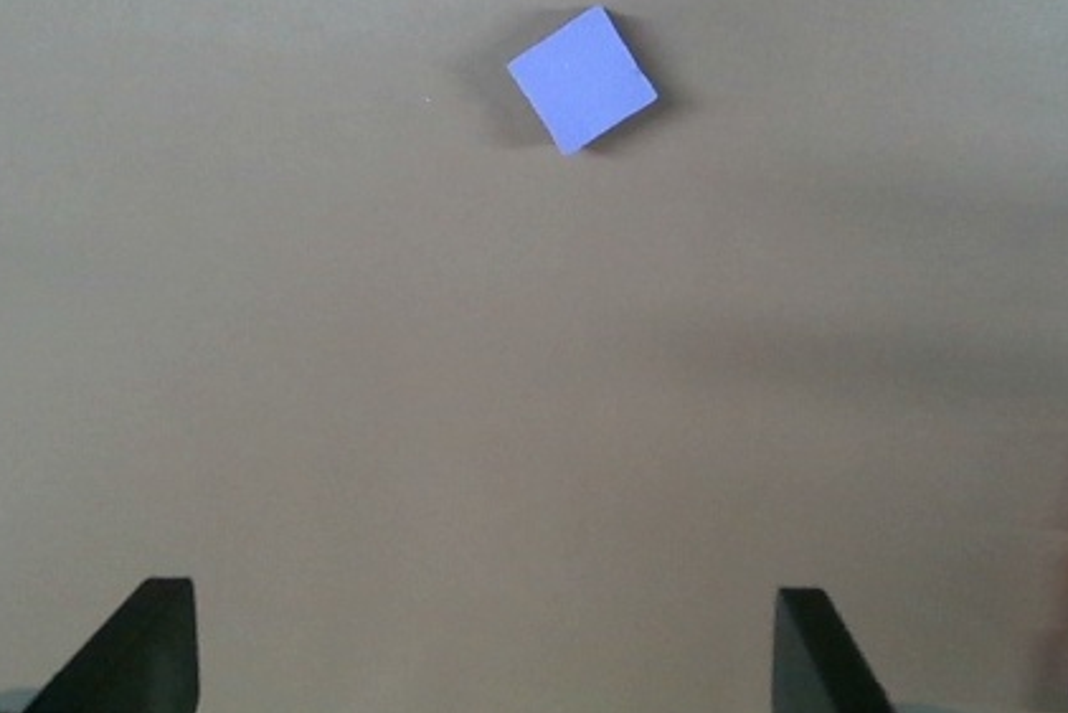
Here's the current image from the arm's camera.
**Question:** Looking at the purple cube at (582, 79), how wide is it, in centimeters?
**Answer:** 5.8 centimeters

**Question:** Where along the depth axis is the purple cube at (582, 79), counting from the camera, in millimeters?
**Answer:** 523 millimeters

